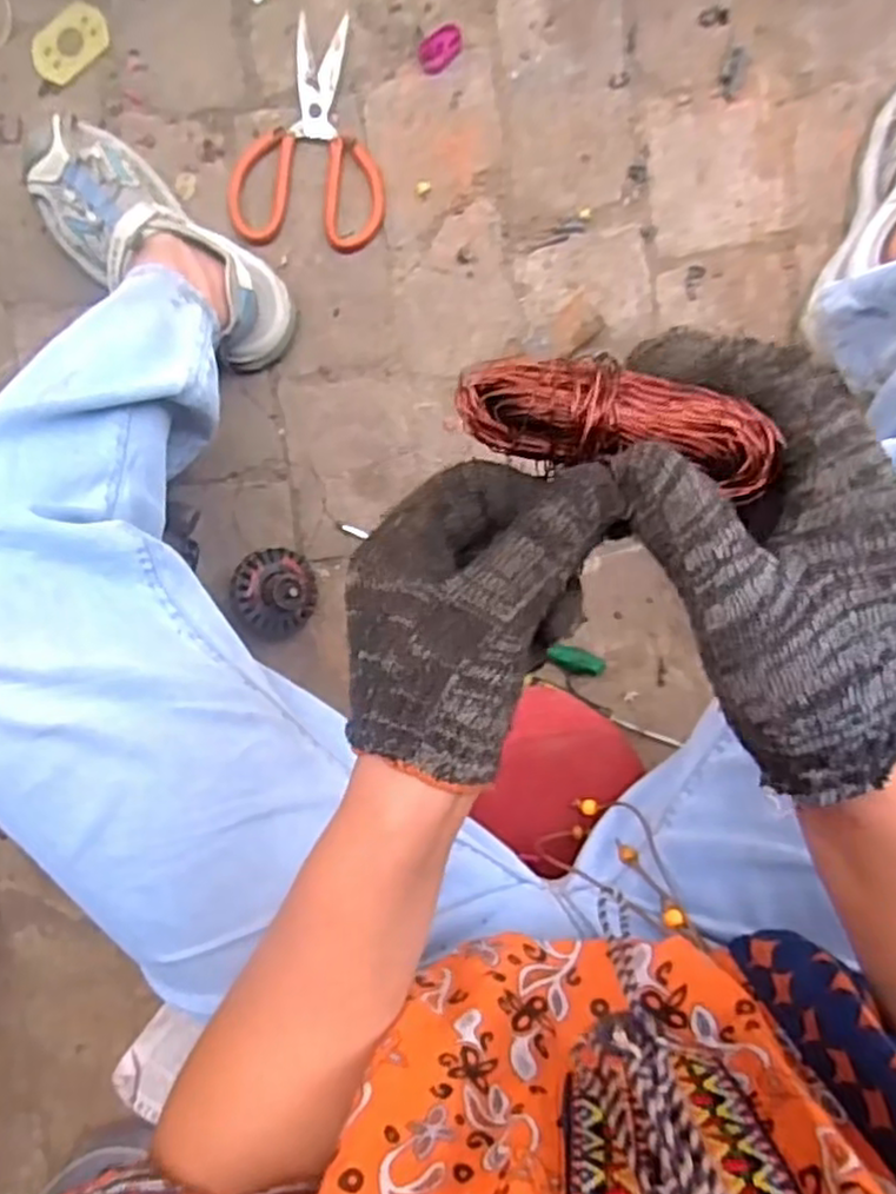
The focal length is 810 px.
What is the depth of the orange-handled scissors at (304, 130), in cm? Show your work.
Edges: (346, 14), (346, 255)
Physical size parallel to the image plane ≈ 21.5 cm
Size in pixels = 255 − 14 = 241 px
Distance from the camera = focal length × physical size / size in pixels = 810 × 21.5 / 241 = 72.3 cm
